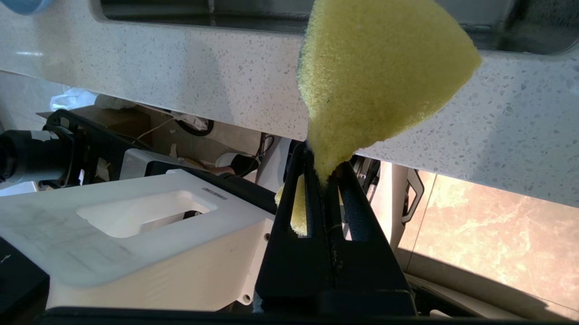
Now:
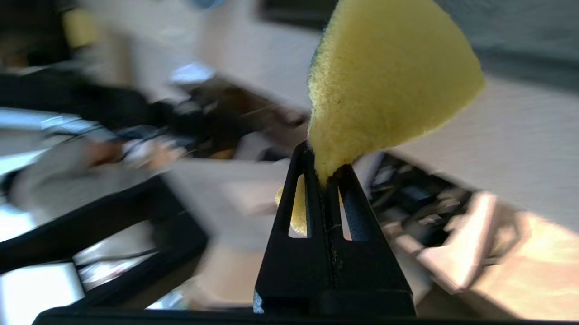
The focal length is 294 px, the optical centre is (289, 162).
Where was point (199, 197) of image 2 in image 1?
[33, 237]
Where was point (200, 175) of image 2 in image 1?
[39, 209]
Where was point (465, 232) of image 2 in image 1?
[380, 198]
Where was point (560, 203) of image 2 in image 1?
[418, 148]
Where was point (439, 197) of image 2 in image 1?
[351, 172]
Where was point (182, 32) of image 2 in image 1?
[18, 46]
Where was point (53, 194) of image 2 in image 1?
out of view
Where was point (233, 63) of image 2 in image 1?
[88, 73]
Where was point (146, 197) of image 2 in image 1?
out of view
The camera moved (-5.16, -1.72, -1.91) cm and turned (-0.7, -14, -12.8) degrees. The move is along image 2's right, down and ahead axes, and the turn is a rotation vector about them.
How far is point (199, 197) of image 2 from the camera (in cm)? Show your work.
Same point in image 1: (33, 237)
Lens distortion: small
Without the rotation = (33, 237) rotated by (0.7, 14, 12.8) degrees = (131, 180)
Disparity in x = 131 - 199 = -68 px
Pixels from centre = 131 - 289 = -158 px
Depth = (focal length · move right - pixels from centre · move ahead) / disparity = (294 · (-5.16) - (-158) · (-1.91)) / (-68) = (-1517.04 - 301.78) / (-68) = -1818.82 / (-68) = 26.7 cm
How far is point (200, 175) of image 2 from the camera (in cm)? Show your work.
Same point in image 1: (39, 209)
Lens distortion: small
Without the rotation = (39, 209) rotated by (0.7, 14, 12.8) degrees = (140, 158)
Disparity in x = 140 - 200 = -60 px
Pixels from centre = 140 - 289 = -149 px
Depth = (focal length · move right - pixels from centre · move ahead) / disparity = (294 · (-5.16) - (-149) · (-1.91)) / (-60) = (-1517.04 - 284.59) / (-60) = -1801.63 / (-60) = 30.0 cm
